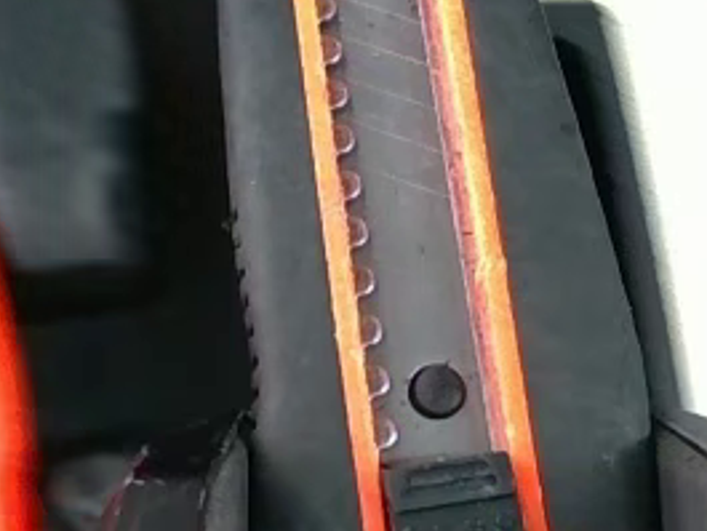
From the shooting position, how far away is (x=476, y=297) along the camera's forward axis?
96 millimetres

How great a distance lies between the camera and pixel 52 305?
11.4 centimetres

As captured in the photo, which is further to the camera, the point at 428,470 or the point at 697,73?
the point at 697,73

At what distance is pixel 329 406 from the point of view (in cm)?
9.3

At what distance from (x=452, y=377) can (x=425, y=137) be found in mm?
24

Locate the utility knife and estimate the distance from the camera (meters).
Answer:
[425,417], 0.092 meters

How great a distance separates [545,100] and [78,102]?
48mm

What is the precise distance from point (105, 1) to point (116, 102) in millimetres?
12

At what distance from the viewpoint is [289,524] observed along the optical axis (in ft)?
0.294

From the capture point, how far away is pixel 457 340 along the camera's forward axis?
0.095m

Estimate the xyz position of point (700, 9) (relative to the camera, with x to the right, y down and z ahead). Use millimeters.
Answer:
(53, -39, 166)

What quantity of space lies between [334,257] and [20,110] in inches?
1.56

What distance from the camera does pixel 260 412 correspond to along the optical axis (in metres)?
0.094

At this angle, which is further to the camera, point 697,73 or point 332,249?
point 697,73

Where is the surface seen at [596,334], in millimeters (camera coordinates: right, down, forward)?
(22, 6, 95)

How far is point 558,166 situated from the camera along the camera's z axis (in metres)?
0.102

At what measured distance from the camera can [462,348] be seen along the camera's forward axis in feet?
0.310
